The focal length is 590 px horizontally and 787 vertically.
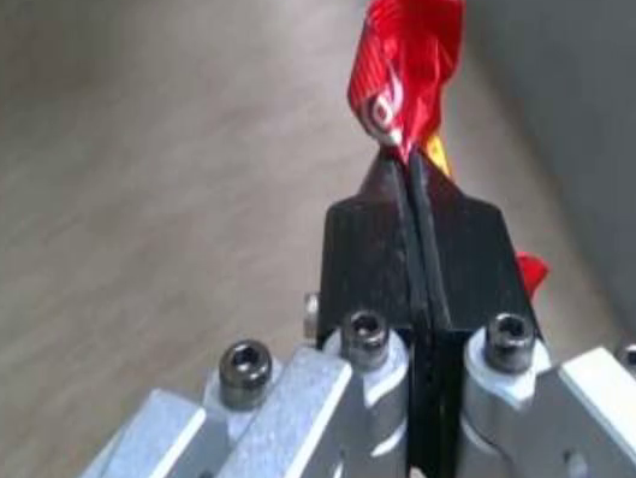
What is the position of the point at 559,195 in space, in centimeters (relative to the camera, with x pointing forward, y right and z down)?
(29.2, 12.4, -1.7)

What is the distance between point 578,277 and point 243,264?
17.0 cm

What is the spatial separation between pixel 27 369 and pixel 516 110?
23.8 centimetres

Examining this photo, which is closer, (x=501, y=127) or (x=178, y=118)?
(x=178, y=118)

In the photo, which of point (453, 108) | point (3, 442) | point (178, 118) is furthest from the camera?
point (453, 108)

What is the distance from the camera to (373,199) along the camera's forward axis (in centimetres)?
12.0

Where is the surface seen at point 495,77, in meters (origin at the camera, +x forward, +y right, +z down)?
(0.299, 0.094, -0.064)

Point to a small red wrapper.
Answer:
(405, 57)

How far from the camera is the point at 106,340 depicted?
185mm

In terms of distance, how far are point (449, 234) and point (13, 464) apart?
0.13 meters

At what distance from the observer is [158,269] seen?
0.20 meters

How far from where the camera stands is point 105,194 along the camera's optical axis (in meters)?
0.20

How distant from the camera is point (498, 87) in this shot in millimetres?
297

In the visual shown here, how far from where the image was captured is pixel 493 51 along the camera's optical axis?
0.30m

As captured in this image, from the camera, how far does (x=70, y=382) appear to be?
0.18m

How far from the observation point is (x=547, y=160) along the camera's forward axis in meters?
0.30

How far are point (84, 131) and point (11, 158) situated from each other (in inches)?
0.92
